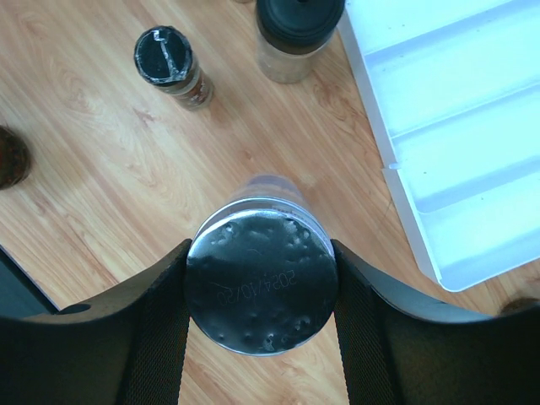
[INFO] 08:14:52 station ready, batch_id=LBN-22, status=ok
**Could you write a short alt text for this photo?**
A black gripper holds a dark-capped container above a wood-grain surface with small jars and a white tray.

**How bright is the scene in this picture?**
Brightly and fairly evenly lit

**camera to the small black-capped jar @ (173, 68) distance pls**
Approximately 224 millimeters.

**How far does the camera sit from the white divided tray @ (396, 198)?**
Approximately 331 millimeters.

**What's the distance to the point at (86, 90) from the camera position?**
Approximately 325 millimeters.

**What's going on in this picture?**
Seen from above, a gripper's two black fingers are around a clear container with a dark top, with other jars and a white divided tray nearby on a wood-grain surface.

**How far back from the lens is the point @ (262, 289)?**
Approximately 112 millimeters.

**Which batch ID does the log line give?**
LBN-22

